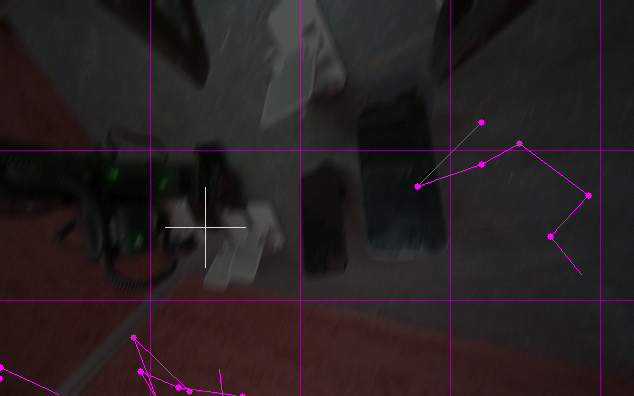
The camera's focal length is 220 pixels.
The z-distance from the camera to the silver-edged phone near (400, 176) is 21.3cm.
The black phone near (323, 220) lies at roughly 31.1cm from the camera.
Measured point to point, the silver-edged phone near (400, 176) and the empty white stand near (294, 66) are 15.2cm apart.
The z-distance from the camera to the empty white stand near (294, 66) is 23.3cm.
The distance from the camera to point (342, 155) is 35.0cm.
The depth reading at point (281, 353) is 55.4cm.
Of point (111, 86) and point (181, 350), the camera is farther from point (181, 350).
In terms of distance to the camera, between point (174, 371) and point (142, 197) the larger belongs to point (174, 371).
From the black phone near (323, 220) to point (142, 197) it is 25.4cm.
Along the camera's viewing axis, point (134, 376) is 58.1cm out.
